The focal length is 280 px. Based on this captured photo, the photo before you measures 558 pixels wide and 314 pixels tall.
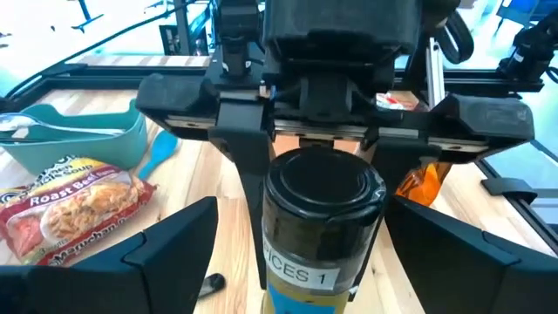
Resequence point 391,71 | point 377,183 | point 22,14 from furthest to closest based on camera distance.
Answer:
point 22,14, point 391,71, point 377,183

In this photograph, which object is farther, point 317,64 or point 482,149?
point 482,149

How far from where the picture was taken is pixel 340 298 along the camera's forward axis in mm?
112

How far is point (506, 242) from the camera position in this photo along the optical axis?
0.224 feet

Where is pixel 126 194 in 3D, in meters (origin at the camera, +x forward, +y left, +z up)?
(0.297, 0.163, -0.037)

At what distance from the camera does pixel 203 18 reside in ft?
7.998

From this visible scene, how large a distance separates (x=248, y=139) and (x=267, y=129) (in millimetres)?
15

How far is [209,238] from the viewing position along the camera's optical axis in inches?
3.75

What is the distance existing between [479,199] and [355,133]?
11.86 inches

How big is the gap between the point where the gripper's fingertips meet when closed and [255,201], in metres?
0.035

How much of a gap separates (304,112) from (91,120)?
404 millimetres

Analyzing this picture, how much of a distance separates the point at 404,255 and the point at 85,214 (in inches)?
11.34

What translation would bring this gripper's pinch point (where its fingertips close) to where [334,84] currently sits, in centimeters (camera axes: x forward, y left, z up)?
(1.4, -1.3, 5.2)

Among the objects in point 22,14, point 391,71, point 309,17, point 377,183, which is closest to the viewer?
point 309,17

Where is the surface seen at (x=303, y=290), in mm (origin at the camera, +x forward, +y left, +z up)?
(107, -9, -49)

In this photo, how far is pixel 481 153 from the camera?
143 mm

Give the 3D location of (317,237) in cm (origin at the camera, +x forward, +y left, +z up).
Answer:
(9.1, -1.2, -2.5)

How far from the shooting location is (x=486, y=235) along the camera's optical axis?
7.2cm

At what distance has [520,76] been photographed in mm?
590

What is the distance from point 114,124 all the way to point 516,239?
0.535 metres

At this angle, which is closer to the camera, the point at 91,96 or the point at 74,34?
the point at 91,96

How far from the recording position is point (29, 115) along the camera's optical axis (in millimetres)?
372

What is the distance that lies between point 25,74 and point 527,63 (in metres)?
0.985

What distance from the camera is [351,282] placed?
0.113 m

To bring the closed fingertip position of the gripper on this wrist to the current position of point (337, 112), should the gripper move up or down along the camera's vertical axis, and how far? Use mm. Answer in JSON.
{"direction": "up", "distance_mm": 39}

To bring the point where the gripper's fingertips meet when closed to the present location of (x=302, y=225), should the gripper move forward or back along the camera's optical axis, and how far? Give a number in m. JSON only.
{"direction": "back", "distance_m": 0.019}
